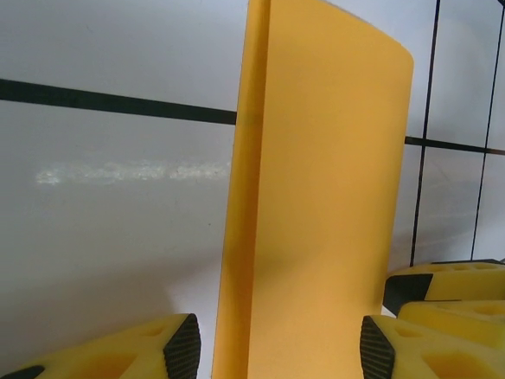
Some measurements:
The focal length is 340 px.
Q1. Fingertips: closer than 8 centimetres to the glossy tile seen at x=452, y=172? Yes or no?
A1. no

